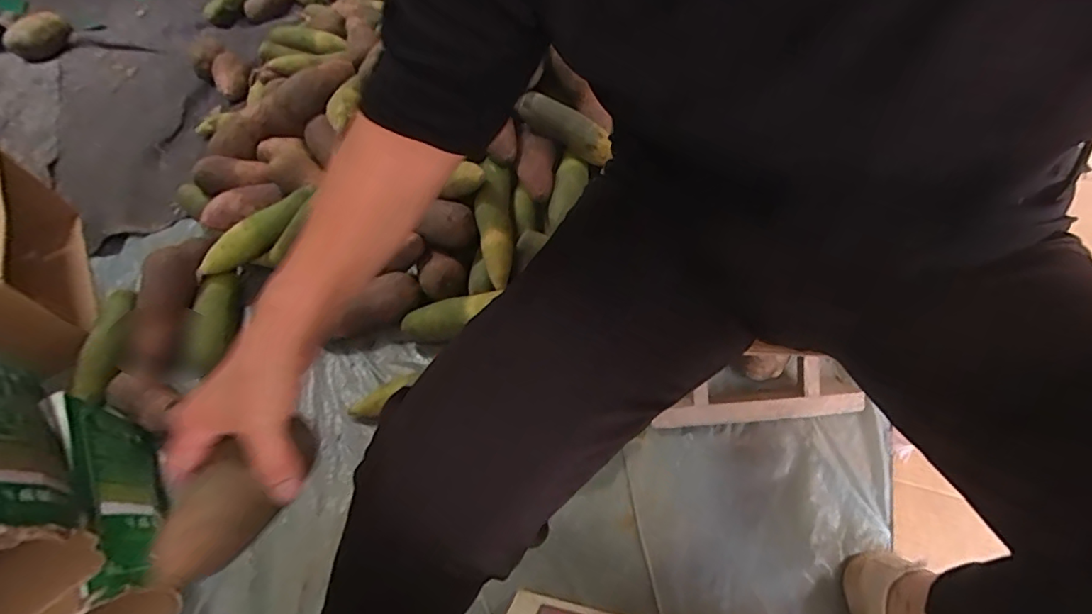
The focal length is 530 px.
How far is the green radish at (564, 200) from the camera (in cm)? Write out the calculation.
Edges: (583, 161), (545, 233)
Actual size ≈ 12.4 cm
Size in the image = √((583 - 545)² + (233 - 161)²) = 81 px
Depth = focal length × actual size / size in the image = 530 × 12.4 / 81 = 81.1 cm
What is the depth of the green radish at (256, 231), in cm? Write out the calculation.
Edges: (199, 265), (312, 193)
Actual size ≈ 20.9 cm
Size in the image = √((312 - 199)² + (265 - 193)²) = 134 px
Depth = focal length × actual size / size in the image = 530 × 20.9 / 134 = 82.7 cm
